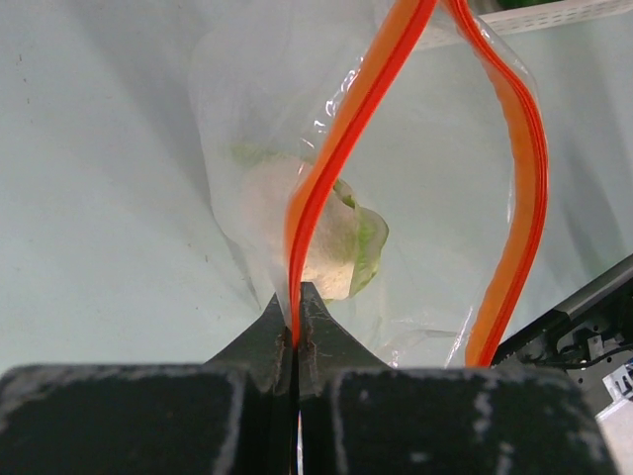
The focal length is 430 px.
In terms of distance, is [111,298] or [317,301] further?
[111,298]

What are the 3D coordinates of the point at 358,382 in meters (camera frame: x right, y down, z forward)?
(0.003, 0.012, 0.034)

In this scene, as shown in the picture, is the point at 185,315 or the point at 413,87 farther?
the point at 413,87

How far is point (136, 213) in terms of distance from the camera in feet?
1.098

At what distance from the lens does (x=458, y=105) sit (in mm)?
398

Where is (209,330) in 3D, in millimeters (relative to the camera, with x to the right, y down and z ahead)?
(-91, 78, 355)

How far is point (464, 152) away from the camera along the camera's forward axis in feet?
1.322

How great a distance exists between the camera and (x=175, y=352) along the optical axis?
1.146 feet

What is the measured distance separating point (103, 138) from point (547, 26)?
0.417m

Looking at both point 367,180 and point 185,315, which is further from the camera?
point 367,180

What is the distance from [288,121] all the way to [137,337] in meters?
0.218

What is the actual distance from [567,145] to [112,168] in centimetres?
42.6

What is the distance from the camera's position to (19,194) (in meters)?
0.313

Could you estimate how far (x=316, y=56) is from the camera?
1.188 ft

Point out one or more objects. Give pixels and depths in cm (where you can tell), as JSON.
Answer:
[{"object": "bag", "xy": [434, 228], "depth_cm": 40.1}, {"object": "orange-red zipper", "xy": [345, 130]}]

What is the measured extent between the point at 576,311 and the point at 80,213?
47.6 cm

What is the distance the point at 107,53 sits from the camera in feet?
1.055

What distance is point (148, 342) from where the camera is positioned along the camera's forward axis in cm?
34.4
